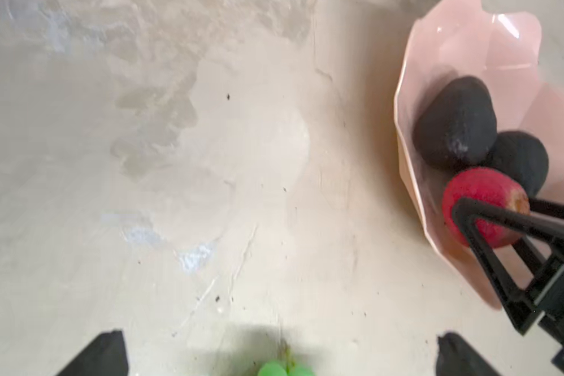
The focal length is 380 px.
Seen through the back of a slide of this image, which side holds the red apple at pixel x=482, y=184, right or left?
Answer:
left
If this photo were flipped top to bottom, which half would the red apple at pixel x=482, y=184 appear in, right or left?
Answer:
right
